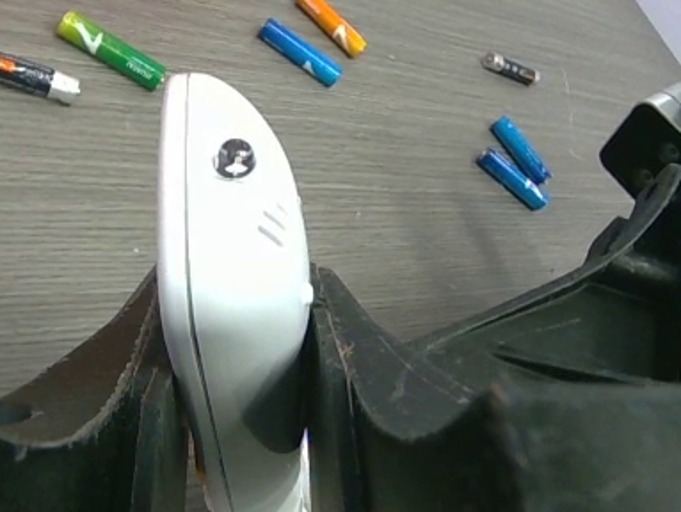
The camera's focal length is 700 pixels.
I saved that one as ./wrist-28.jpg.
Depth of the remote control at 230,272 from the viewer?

Somewhere near 85 mm.

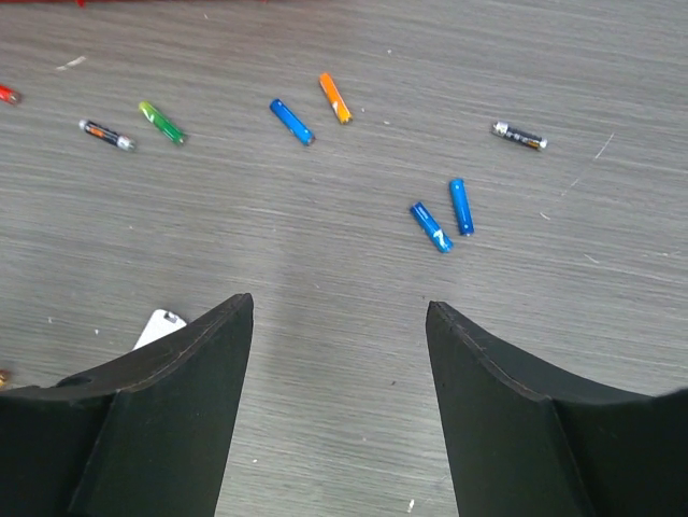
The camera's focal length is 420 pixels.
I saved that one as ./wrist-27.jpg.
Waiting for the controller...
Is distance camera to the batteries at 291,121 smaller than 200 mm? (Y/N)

N.

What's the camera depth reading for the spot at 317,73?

Somewhere near 338 mm.

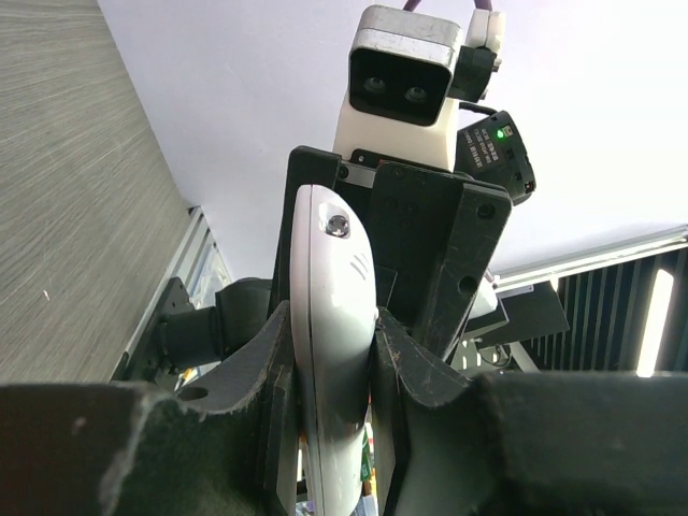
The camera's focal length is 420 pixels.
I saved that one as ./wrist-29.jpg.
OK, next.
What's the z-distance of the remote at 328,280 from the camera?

Somewhere near 91 mm.

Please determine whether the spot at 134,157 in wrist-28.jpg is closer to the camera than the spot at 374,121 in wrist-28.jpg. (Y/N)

Y.

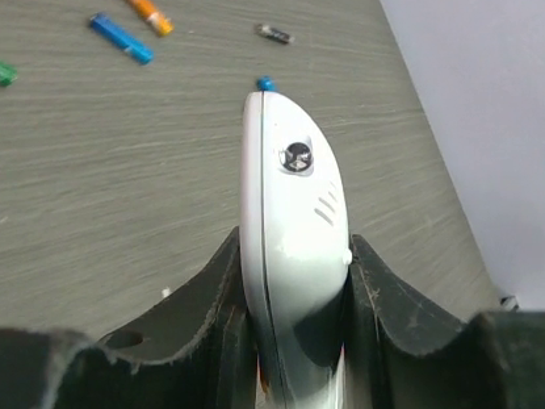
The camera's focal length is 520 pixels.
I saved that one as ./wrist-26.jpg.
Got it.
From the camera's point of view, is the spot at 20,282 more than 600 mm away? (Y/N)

N.

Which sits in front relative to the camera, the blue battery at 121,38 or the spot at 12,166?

That would be the spot at 12,166.

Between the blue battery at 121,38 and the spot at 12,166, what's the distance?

Looks like 115 mm.

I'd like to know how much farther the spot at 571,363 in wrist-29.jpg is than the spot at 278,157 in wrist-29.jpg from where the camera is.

Around 2826 mm, I think.

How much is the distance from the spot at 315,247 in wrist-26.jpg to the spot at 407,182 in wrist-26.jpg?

About 532 mm apart.

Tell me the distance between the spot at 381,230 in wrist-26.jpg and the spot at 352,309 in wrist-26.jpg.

approx 422 mm

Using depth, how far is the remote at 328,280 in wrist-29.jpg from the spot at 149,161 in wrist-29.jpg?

Around 562 mm, point to point.

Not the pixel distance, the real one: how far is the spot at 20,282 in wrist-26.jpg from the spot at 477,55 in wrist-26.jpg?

My estimate is 638 mm.

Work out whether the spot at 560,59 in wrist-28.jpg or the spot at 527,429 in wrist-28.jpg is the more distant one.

Probably the spot at 560,59 in wrist-28.jpg.

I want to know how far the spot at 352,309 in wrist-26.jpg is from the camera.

105 mm or so.

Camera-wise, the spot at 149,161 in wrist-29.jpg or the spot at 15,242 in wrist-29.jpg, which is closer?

The spot at 15,242 in wrist-29.jpg, by the look of it.

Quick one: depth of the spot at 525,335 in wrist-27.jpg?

Estimated at 308 mm.

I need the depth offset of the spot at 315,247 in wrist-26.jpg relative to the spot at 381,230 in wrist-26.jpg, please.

Approximately -427 mm.

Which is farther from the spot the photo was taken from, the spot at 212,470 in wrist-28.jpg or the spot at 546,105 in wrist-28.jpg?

The spot at 546,105 in wrist-28.jpg is the more distant one.

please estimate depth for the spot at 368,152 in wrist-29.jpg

About 201 mm from the camera.

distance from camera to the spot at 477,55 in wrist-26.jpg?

About 685 mm.

